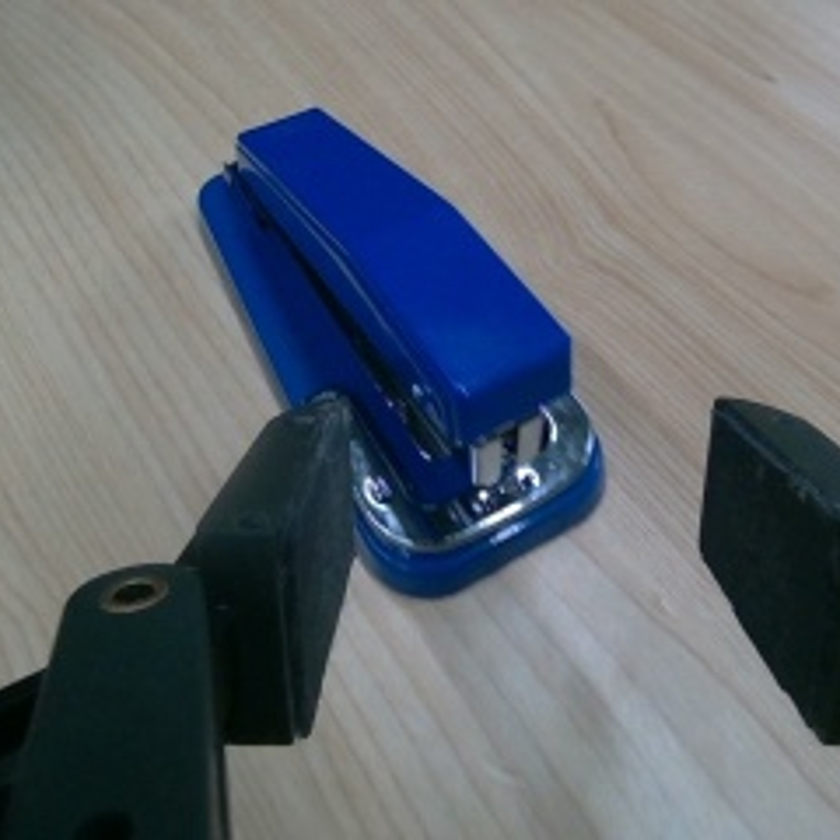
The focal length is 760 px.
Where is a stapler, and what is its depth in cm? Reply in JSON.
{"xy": [397, 320], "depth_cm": 12.8}
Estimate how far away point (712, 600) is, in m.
0.162
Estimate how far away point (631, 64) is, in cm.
25.9
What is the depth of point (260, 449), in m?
0.086
